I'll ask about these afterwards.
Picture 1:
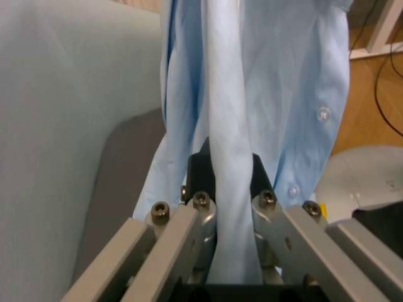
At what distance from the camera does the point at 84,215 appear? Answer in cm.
59 cm.
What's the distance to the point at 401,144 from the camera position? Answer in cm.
Roughly 93 cm.
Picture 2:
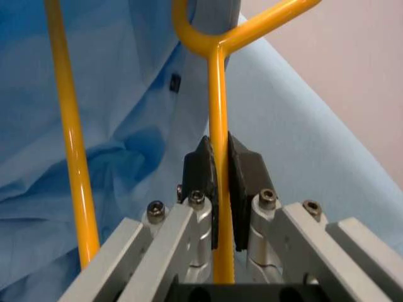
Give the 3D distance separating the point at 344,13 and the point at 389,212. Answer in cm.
Straight line: 39 cm.
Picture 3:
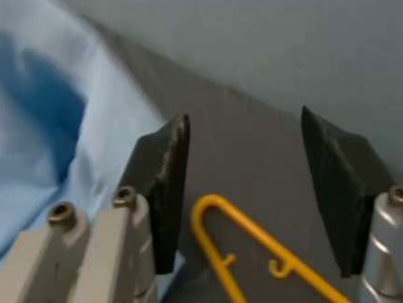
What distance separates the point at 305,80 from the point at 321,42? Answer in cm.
About 6 cm apart.
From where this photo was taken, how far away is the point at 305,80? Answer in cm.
49 cm.
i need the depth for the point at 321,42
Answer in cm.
The depth is 44 cm.
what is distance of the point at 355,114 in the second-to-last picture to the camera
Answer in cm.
Looks like 58 cm.
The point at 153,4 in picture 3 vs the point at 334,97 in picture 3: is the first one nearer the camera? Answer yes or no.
No.
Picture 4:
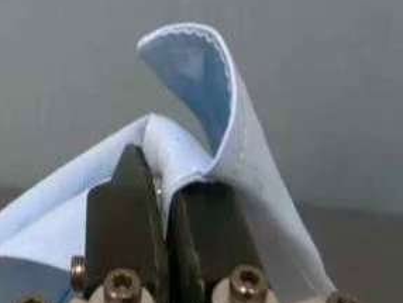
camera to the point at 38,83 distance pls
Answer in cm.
56 cm or so.
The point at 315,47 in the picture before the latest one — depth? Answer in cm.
The depth is 45 cm.
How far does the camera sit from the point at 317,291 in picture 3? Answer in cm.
It's 35 cm away.
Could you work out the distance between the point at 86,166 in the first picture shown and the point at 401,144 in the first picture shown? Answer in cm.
Estimated: 132 cm.
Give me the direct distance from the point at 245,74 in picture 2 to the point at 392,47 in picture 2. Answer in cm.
Straight line: 37 cm.
